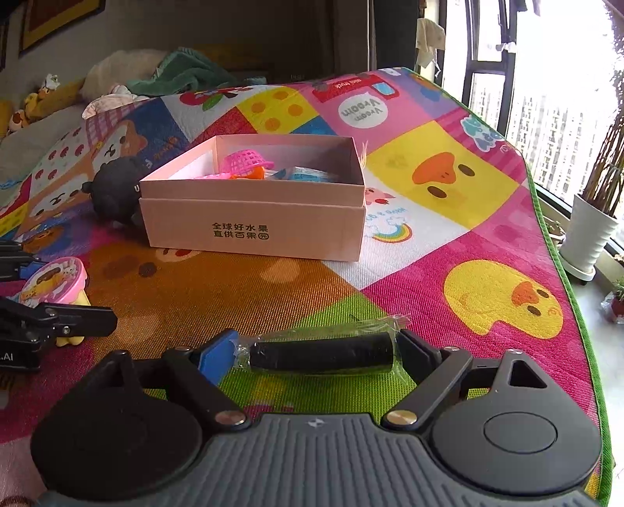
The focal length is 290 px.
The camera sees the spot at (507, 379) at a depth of 64 millimeters.
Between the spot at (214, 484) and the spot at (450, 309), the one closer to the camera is the spot at (214, 484).
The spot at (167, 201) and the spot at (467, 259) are 288 millimeters apart.
